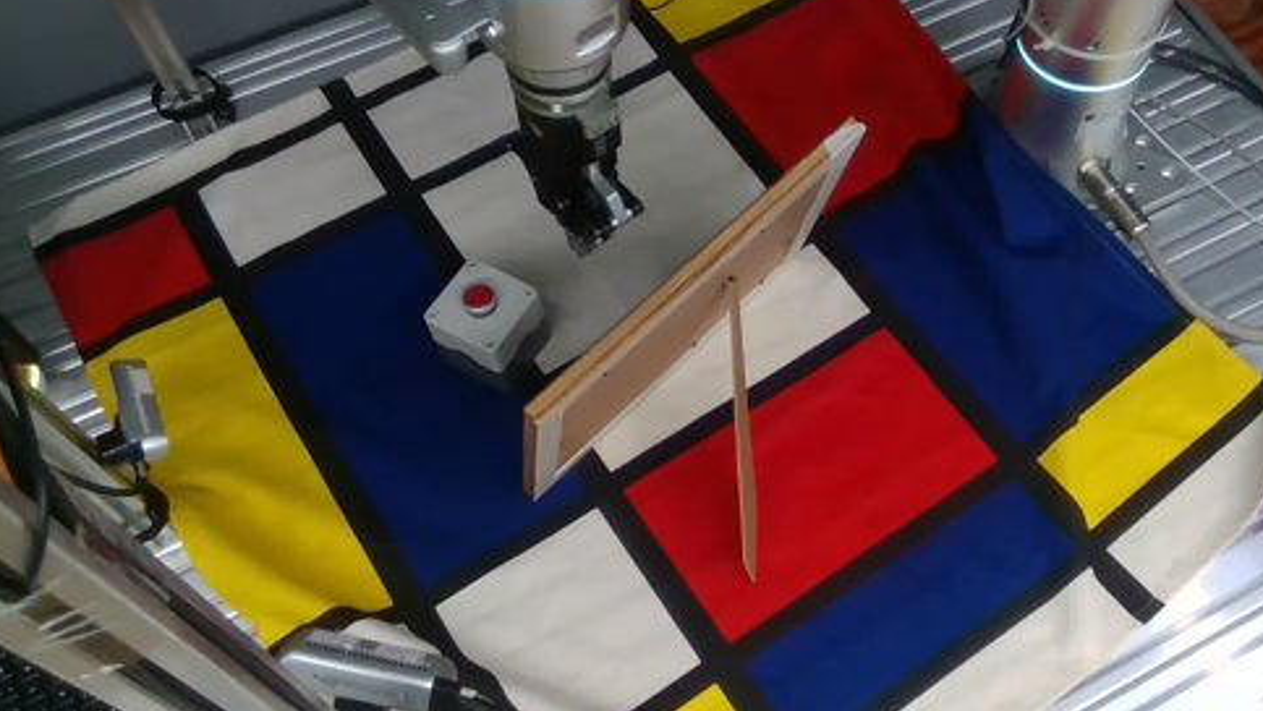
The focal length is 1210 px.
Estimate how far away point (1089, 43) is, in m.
1.028
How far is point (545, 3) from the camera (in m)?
0.700
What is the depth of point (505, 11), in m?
0.703
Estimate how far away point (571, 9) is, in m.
0.702
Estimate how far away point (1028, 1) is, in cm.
106.0
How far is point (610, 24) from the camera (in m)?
0.736
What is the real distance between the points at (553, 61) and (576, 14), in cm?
3.9
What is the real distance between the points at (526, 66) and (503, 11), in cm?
4.3
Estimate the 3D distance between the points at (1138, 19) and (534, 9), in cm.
54.3
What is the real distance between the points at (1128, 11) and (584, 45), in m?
0.494
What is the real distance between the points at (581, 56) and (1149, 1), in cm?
50.6
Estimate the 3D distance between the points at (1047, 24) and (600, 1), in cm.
47.9
